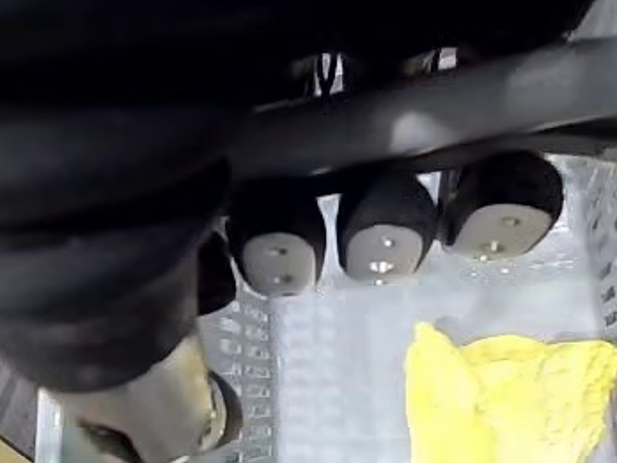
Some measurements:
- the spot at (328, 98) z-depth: 7.4 cm
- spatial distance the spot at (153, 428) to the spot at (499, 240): 6.4 cm
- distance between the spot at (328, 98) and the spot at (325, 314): 28.1 cm
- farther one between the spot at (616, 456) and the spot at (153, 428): the spot at (616, 456)
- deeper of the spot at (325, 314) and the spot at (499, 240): the spot at (325, 314)
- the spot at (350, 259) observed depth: 9.2 cm
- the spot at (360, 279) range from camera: 9.7 cm
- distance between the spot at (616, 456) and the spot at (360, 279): 24.8 cm
